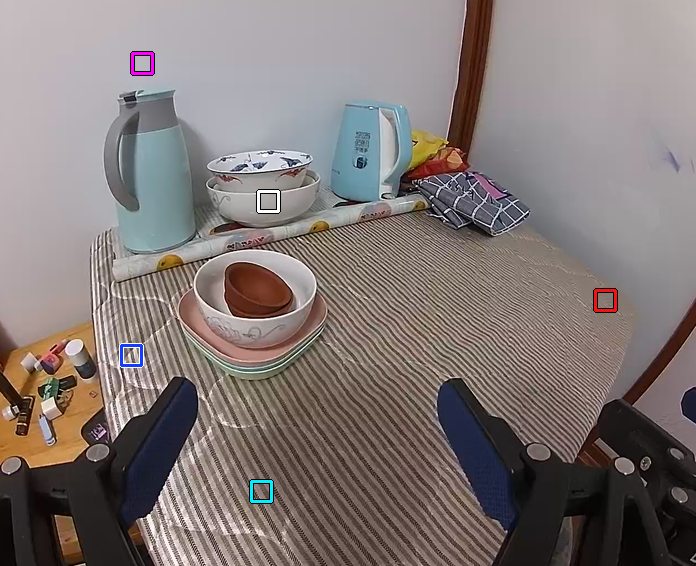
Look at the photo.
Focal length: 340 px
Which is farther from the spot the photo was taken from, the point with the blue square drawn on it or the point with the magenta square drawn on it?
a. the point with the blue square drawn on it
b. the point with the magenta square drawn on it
b
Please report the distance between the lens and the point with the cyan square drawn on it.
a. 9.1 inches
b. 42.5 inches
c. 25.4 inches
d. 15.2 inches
a
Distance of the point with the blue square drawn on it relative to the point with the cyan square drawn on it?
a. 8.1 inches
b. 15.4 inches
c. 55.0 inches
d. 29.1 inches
a
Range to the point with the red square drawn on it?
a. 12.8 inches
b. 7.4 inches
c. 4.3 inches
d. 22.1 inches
d
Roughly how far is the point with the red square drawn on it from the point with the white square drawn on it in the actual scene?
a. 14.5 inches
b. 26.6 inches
b
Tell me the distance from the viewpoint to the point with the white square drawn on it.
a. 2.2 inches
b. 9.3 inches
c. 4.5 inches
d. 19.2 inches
d
